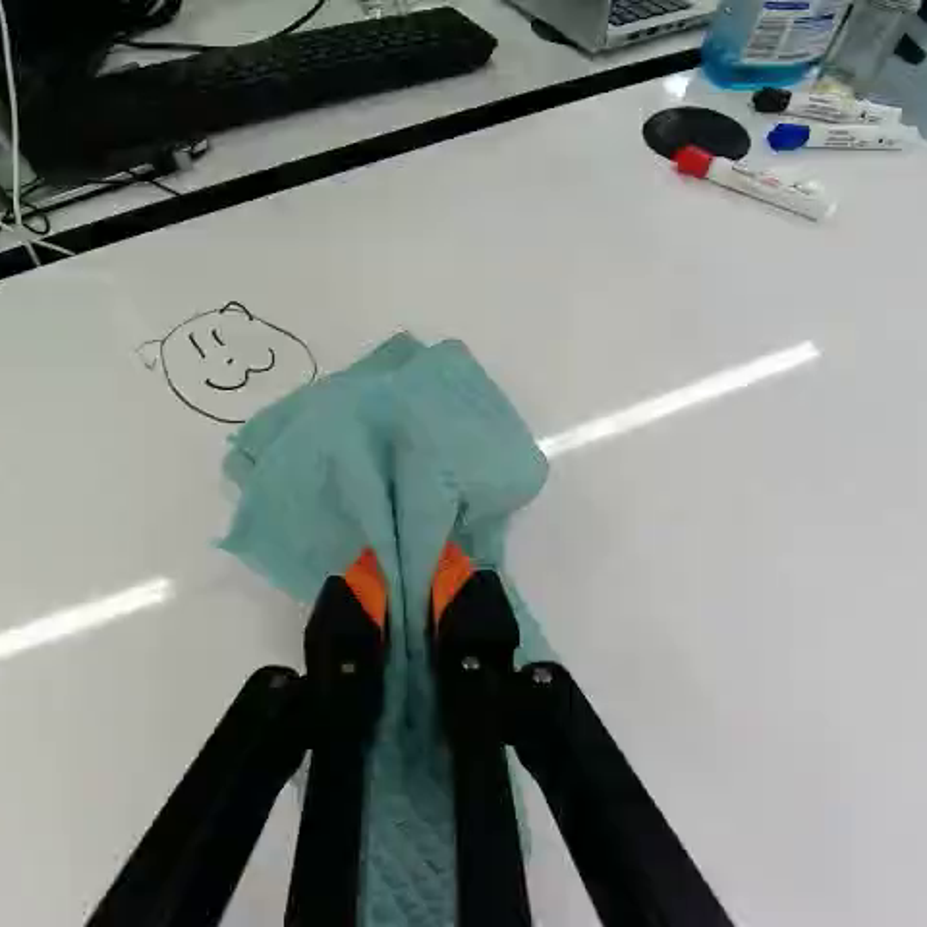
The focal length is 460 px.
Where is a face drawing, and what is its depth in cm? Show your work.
Position in the image: (226, 362)
Edge pixels: (176, 393), (283, 328)
Apparent size = sqrt((283 - 176)^2 + (393 - 328)^2) = 125 px
Real size: about 8.6 cm
Depth = focal length * real size / apparent size = 460 * 8.6 / 125 = 31.6 cm
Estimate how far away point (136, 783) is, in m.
0.210
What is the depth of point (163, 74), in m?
0.433
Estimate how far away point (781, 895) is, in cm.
18.2
